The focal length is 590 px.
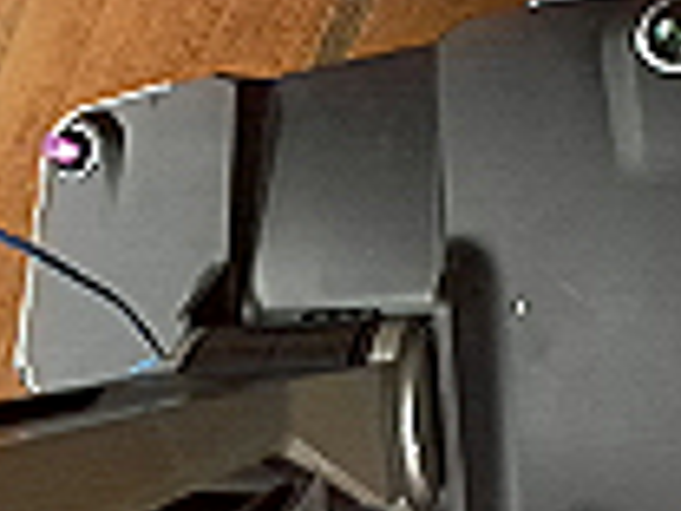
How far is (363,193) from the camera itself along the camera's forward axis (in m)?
0.50

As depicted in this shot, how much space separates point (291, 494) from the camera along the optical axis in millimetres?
131

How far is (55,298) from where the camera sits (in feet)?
1.94

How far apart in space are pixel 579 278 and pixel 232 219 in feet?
0.97

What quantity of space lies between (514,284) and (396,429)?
0.420ft

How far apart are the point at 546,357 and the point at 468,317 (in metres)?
0.06

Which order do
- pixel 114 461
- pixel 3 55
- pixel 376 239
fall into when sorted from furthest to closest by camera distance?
pixel 3 55, pixel 376 239, pixel 114 461

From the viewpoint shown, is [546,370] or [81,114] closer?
[546,370]

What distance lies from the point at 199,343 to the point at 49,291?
0.882 ft

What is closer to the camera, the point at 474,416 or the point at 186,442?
the point at 186,442

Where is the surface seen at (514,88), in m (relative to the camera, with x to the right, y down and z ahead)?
(0.127, -0.123, 0.418)

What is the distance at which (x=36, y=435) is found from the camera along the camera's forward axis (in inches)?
6.53

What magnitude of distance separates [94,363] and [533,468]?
0.39 metres

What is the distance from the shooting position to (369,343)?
35.3 centimetres

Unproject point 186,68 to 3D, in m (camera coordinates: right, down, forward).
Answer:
(-0.224, -0.277, 0.907)

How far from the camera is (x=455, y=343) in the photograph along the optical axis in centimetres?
39.8

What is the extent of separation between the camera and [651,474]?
346 mm

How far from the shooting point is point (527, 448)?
1.223 ft

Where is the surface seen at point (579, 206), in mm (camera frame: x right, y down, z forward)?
(164, -34, 389)

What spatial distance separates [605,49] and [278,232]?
30.8cm

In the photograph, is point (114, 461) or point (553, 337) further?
point (553, 337)

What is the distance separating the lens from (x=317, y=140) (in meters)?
0.53

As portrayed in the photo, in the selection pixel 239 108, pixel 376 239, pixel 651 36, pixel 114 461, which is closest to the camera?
pixel 114 461
